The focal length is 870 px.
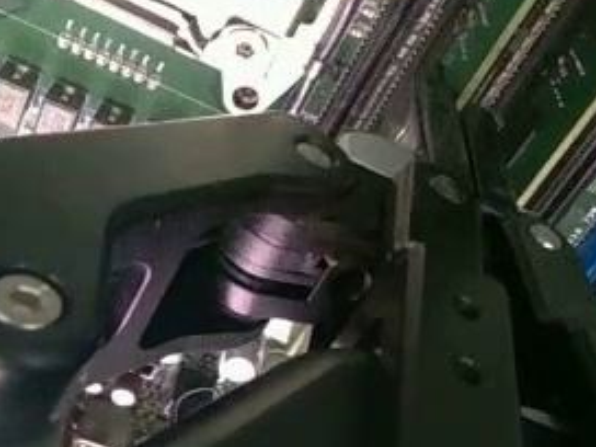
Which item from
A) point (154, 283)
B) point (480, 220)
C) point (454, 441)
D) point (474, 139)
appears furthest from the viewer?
point (474, 139)

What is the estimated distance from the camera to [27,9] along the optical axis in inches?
6.89

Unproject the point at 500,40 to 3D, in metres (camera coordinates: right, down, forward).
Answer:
(0.037, -0.033, 0.155)

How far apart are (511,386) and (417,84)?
0.092 metres

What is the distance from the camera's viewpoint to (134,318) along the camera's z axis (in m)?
0.102

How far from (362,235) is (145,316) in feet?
0.108

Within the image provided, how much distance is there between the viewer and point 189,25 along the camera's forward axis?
6.67 inches

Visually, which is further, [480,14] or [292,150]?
[480,14]

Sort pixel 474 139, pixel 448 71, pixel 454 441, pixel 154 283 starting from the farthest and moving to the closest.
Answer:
pixel 448 71 → pixel 474 139 → pixel 154 283 → pixel 454 441

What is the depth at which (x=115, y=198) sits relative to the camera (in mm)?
93

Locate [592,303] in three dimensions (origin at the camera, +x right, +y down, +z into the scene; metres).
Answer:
(0.041, 0.011, 0.118)

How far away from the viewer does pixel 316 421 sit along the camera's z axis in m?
0.081

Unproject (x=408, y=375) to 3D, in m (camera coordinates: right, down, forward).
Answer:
(0.010, 0.014, 0.081)

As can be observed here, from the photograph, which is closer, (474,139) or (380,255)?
(380,255)

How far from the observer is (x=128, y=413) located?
0.233 metres

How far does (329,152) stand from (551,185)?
7.3 centimetres

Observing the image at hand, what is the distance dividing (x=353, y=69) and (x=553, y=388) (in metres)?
0.093

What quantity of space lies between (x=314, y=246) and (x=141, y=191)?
1.20 inches

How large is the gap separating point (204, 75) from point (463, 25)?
54 mm

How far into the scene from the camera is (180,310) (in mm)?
109

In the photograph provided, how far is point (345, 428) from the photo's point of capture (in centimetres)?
8.2

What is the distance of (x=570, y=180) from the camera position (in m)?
0.178

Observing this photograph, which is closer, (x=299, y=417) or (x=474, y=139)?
(x=299, y=417)
